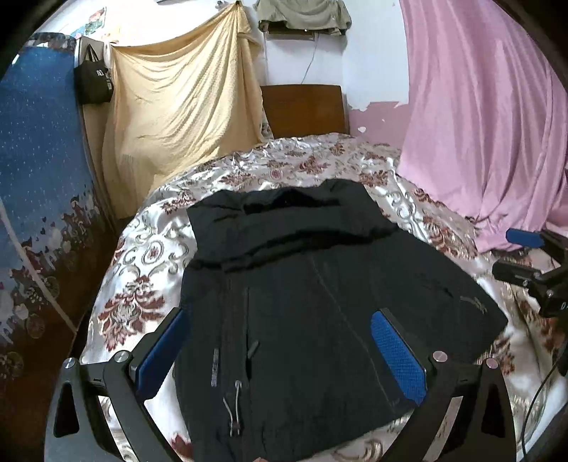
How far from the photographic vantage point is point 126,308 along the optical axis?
30.6 centimetres

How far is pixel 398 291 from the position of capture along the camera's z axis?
30.7 centimetres

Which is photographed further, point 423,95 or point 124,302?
point 423,95

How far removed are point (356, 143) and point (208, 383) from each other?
1.532 metres

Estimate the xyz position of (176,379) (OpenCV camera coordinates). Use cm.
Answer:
(-12.8, 16.1, 21.2)

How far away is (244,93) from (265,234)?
1.507 meters

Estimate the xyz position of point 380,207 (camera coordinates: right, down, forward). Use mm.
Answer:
(321, -132, 643)

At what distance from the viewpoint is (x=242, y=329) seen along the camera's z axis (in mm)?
275

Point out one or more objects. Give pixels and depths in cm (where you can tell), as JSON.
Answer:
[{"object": "wooden headboard", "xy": [305, 110], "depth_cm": 157.3}, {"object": "blue patterned curtain", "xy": [36, 160]}, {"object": "shiny floral bedspread", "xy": [277, 166]}, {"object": "black bag", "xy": [94, 80]}, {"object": "pink cloth", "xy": [479, 124]}, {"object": "black jacket", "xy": [319, 284], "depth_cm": 35.5}]

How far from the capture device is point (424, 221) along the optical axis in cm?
51.0

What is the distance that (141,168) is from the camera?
3.426ft

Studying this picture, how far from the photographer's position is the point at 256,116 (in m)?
1.489

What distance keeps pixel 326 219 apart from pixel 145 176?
3.771 ft

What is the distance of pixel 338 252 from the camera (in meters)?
0.427

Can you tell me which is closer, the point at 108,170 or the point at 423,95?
the point at 423,95

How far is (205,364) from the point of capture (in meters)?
0.228

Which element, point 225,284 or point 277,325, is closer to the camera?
point 277,325

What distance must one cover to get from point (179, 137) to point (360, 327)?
53.47 inches
